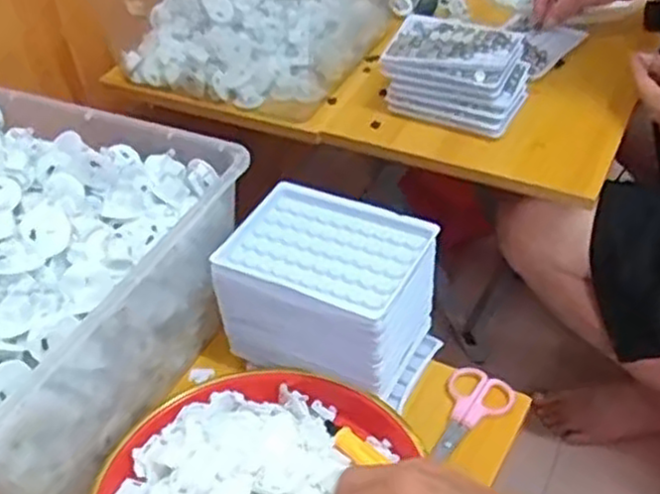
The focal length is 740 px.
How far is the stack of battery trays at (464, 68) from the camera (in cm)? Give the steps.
Endpoints: (381, 56), (527, 93)
Physical size ~ 16.1 cm
Size in pixels = sqrt((527 - 381)**2 + (93 - 56)**2) = 151 px
Depth = focal length * physical size / size in pixels = 740 * 16.1 / 151 = 78.9 cm
